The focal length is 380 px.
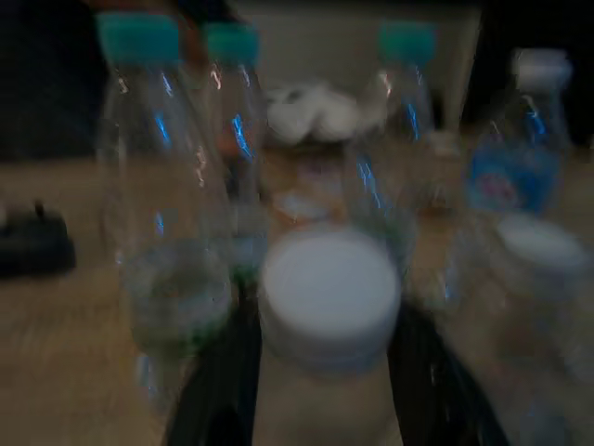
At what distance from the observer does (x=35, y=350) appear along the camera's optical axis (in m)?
0.287

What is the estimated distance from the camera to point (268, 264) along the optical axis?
89 mm

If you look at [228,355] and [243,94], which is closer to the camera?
[228,355]

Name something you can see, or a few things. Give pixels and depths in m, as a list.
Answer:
- white cap (329,283): 0.084 m

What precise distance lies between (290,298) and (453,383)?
3.5cm

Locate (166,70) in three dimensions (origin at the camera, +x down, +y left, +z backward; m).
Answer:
(-0.058, 0.051, -0.145)

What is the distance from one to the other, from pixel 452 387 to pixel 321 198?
0.432 m

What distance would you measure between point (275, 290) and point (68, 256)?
36.8 centimetres

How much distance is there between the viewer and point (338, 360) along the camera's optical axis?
7.8 centimetres

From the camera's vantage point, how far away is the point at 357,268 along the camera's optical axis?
8.8 centimetres

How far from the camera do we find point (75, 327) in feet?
1.011

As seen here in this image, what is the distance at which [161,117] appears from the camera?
14.7cm

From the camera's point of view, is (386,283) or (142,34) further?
(142,34)

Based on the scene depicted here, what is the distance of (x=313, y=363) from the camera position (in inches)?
3.11

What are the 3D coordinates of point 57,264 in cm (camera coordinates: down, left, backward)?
(4.1, 23.5, -36.4)

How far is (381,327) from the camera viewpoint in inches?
3.12

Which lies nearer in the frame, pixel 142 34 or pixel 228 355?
pixel 228 355

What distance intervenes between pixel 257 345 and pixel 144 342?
0.474ft
